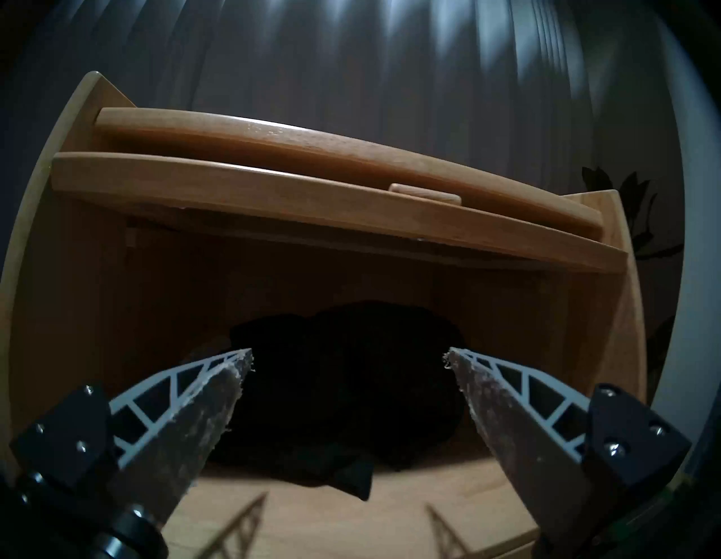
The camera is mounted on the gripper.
Operator: whether point (229, 75) is farther from the viewer than the black shirt at (343, 390)
Robot: Yes
Operator: Need depth of point (494, 328) from the camera.
Robot: 32.6 centimeters
Operator: What distance separates point (503, 394) from the camera?
Robot: 7.4 centimeters
